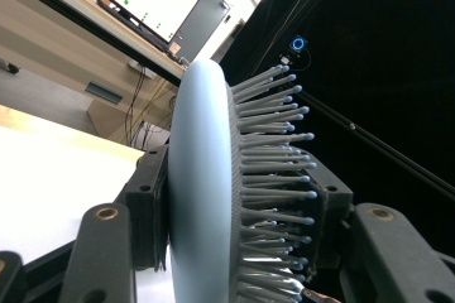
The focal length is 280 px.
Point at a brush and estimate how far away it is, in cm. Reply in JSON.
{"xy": [238, 167], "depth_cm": 8.4}
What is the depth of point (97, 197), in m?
0.360
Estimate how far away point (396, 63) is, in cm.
115.3
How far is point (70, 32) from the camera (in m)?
1.245
